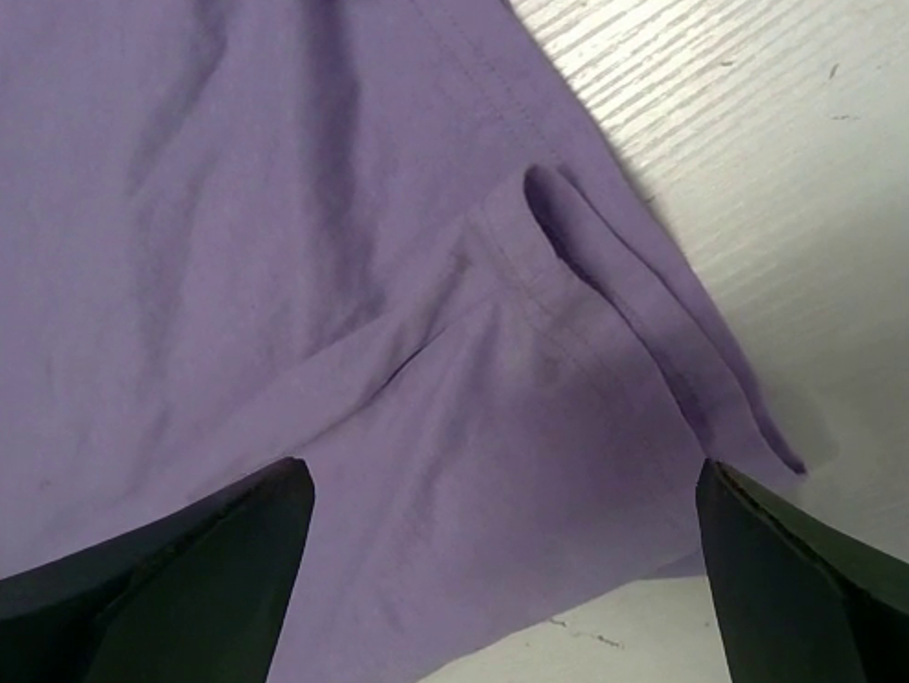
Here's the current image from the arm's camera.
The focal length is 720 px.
Taken left-right from the claw, the purple cloth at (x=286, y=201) is located 3 in left.
The approach depth from the fingertips to the purple cloth is about 4 in.
